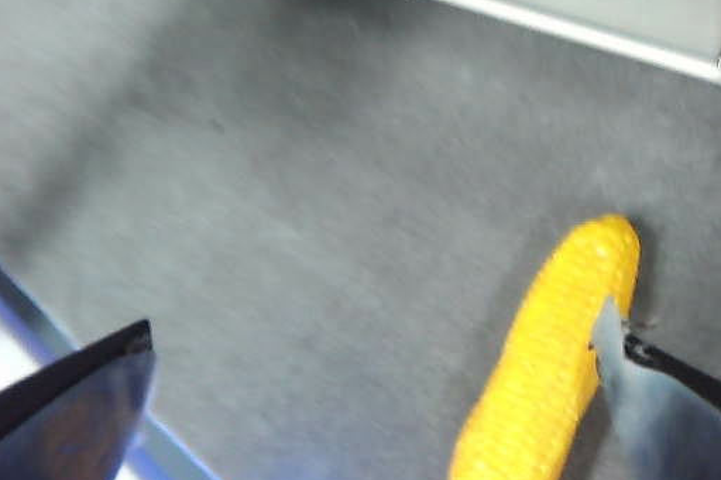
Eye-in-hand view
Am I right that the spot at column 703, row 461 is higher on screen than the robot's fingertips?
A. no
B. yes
A. no
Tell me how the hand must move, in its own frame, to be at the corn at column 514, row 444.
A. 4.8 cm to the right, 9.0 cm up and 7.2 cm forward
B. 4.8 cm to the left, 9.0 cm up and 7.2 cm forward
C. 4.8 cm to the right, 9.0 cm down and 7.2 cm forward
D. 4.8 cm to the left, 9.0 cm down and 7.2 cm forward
C. 4.8 cm to the right, 9.0 cm down and 7.2 cm forward
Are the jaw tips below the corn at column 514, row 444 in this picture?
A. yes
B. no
B. no
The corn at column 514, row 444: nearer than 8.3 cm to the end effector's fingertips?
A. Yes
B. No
B. No
